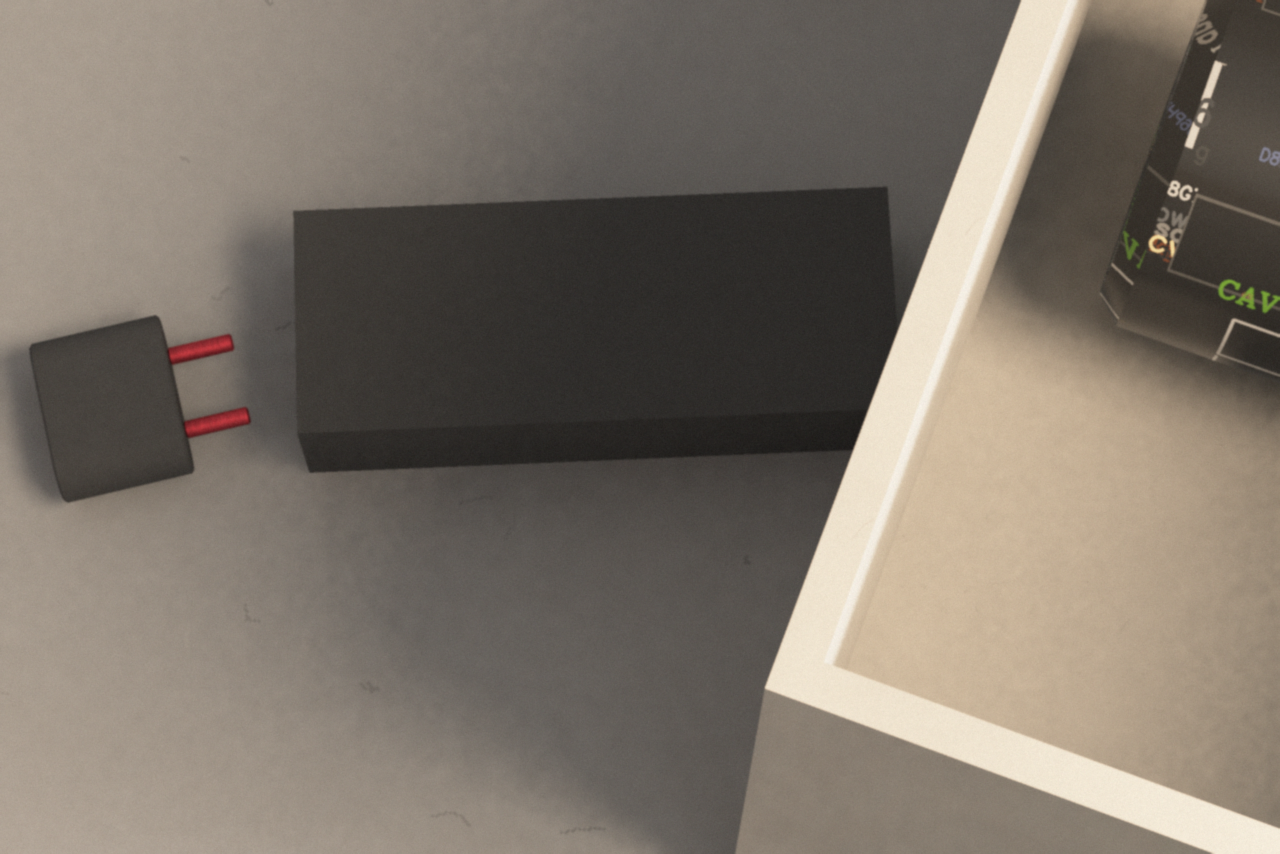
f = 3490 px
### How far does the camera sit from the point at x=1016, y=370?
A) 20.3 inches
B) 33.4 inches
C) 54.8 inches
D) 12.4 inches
B) 33.4 inches

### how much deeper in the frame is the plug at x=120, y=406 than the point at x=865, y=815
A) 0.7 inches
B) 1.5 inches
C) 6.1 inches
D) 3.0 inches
C) 6.1 inches

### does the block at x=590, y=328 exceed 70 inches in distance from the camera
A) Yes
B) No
B) No

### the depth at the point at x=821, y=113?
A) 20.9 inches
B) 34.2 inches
B) 34.2 inches

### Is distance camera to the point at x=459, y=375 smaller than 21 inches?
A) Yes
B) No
B) No

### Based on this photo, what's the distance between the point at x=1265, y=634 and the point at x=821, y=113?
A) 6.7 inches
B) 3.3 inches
A) 6.7 inches

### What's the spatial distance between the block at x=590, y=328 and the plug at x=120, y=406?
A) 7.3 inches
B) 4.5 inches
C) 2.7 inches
B) 4.5 inches

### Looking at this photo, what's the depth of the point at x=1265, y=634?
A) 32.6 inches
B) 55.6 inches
A) 32.6 inches

